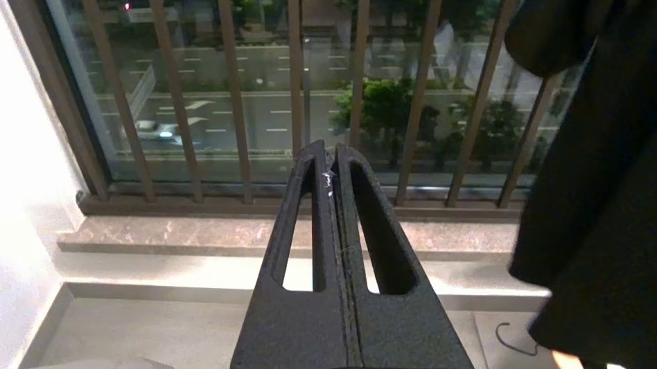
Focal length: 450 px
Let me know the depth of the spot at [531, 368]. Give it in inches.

46.5 inches

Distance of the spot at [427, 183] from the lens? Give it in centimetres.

114.4 centimetres

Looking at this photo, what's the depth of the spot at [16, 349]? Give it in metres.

1.052 metres

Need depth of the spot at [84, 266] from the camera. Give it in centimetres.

119.1 centimetres

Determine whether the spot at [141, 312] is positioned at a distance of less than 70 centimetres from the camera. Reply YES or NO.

NO

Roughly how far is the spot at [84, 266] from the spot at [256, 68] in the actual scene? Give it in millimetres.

753 millimetres

